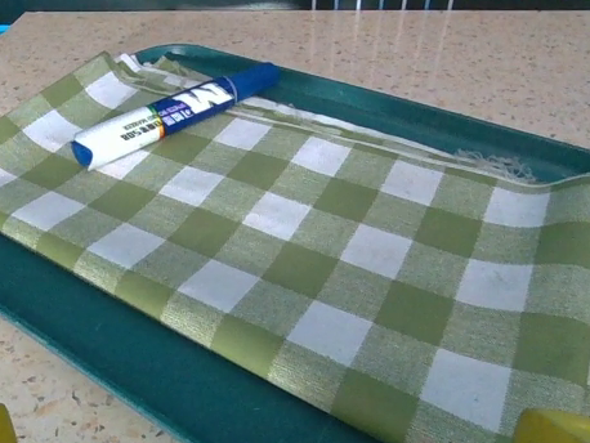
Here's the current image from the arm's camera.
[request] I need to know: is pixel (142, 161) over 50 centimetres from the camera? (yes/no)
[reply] no
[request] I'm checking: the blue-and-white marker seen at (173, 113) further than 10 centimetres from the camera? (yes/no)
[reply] yes
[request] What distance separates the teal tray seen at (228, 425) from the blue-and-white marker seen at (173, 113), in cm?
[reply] 17.3 centimetres
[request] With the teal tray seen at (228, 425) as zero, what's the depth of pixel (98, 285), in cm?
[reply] 3.7 centimetres
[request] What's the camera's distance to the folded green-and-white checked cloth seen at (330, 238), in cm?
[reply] 22.0 centimetres
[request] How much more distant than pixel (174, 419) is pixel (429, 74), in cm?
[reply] 18.9 centimetres
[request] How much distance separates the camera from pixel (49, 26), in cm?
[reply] 41.8 centimetres
